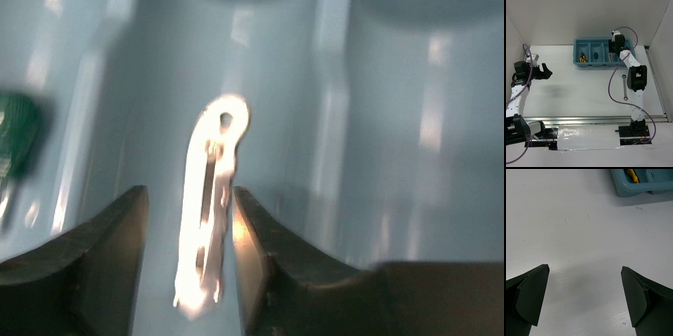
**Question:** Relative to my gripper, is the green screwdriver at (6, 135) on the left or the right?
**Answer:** Left.

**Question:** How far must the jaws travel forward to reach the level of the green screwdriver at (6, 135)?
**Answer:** 77 millimetres more.

